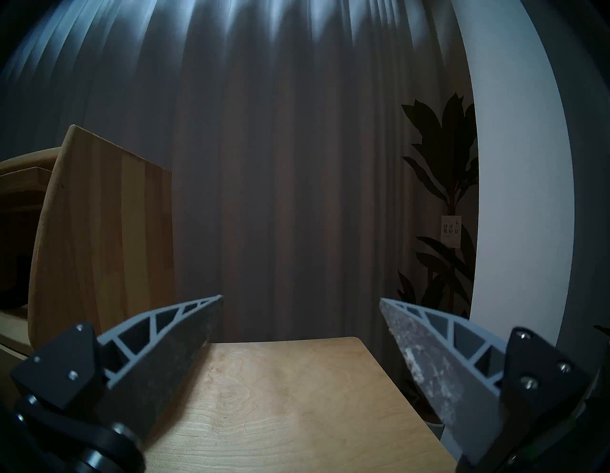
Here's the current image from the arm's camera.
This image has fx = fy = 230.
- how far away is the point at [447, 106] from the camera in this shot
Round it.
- 80 centimetres
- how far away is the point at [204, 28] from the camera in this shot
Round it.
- 97 centimetres
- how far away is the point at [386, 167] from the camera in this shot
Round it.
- 110 centimetres
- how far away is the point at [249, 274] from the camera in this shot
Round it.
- 103 centimetres
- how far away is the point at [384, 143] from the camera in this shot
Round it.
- 109 centimetres
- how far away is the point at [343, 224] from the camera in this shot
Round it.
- 108 centimetres
